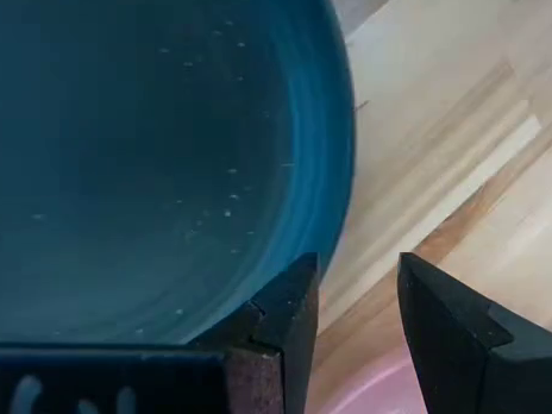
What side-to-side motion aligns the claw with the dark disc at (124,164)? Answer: Left 3.1 in
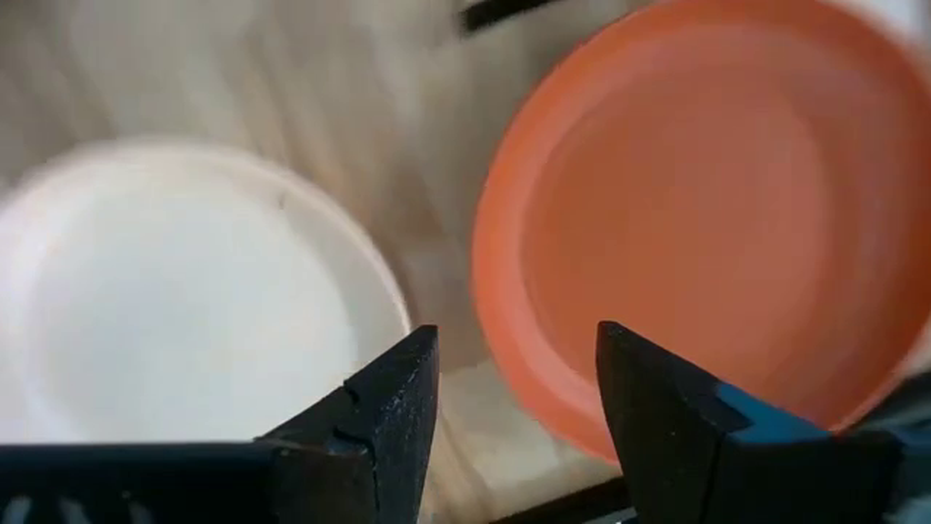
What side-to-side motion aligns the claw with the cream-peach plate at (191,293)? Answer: Left 5.5 in
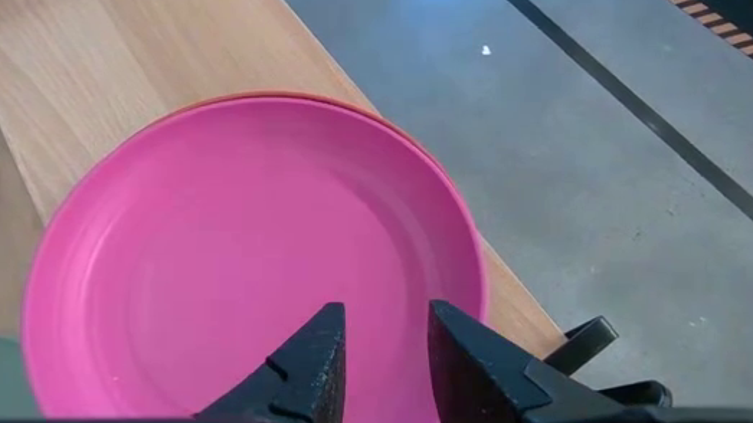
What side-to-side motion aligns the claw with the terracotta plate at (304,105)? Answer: Left 1.2 in
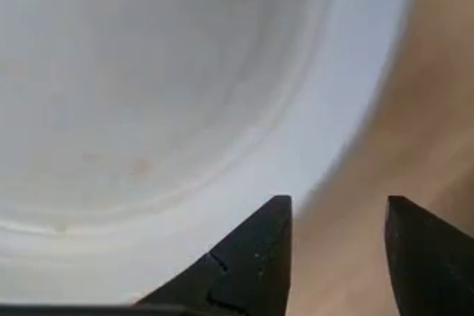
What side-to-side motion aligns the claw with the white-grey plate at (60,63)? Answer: Left 3.2 in
